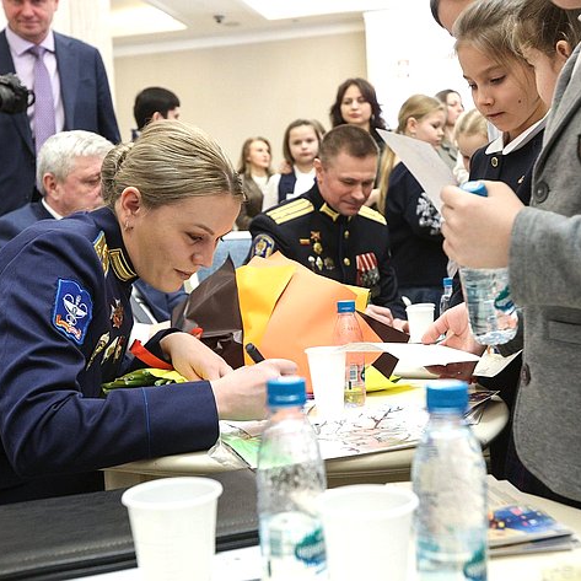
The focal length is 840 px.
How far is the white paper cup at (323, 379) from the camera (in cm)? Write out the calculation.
Edges: (325, 346), (330, 421)
Actual size ≈ 13.3 cm
Apparent size = √((330 - 325)² + (421 - 346)²) = 75 px
Depth = focal length × actual size / apparent size = 840 × 13.3 / 75 = 149.0 cm
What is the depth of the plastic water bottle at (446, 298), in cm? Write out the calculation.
Edges: (446, 276), (441, 315)
Actual size ≈ 10.7 cm
Apparent size = √((446 - 441)² + (315 - 276)²) = 39 px
Depth = focal length × actual size / apparent size = 840 × 10.7 / 39 = 230.5 cm
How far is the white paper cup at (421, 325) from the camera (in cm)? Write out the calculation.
Edges: (420, 303), (419, 342)
Actual size ≈ 9.4 cm
Apparent size = √((420 - 419)² + (342 - 303)²) = 39 px
Depth = focal length × actual size / apparent size = 840 × 9.4 / 39 = 202.5 cm
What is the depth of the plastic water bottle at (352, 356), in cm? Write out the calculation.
Edges: (343, 300), (358, 406)
Actual size ≈ 20.5 cm
Apparent size = √((358 - 343)² + (406 - 300)²) = 107 px
Depth = focal length × actual size / apparent size = 840 × 20.5 / 107 = 160.9 cm
